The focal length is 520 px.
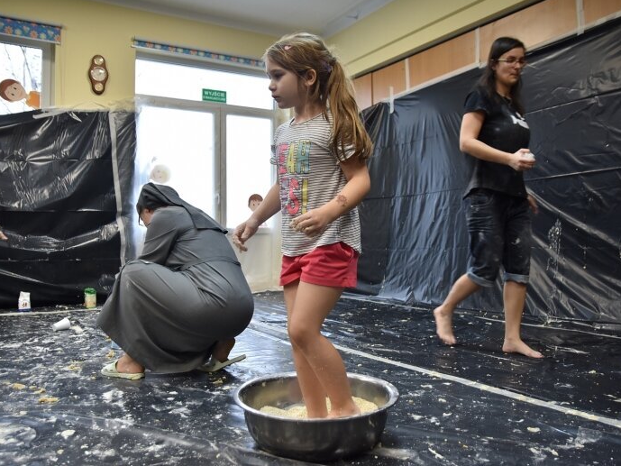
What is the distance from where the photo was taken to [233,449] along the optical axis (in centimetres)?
124

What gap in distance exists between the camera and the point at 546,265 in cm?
328

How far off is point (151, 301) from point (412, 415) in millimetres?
1041

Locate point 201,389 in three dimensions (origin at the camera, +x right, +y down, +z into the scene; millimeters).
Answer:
(-374, 538, 1795)

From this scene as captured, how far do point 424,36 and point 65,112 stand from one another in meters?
3.17

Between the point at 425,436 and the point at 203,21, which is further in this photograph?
the point at 203,21

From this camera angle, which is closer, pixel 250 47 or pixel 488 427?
pixel 488 427

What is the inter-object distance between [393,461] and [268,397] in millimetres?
434

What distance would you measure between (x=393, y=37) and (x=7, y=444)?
448cm

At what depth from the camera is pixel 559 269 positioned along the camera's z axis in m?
3.21

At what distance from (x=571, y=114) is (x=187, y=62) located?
3753 millimetres

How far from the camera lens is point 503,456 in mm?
1166

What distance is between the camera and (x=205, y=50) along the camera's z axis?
5.38m

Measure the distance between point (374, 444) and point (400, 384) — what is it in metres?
0.58

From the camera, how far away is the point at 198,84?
5450 mm

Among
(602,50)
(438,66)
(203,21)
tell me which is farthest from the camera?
(203,21)

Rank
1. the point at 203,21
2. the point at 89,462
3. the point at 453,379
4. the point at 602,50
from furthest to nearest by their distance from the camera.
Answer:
the point at 203,21
the point at 602,50
the point at 453,379
the point at 89,462

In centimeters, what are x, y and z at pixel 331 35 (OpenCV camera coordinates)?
(23, -218, 575)

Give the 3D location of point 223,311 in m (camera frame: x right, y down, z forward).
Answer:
(-0.33, 0.30, 1.99)

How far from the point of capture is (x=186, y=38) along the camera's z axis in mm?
5310

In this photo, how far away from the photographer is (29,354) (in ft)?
7.75

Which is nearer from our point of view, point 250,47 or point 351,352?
point 351,352

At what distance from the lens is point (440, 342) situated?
247cm
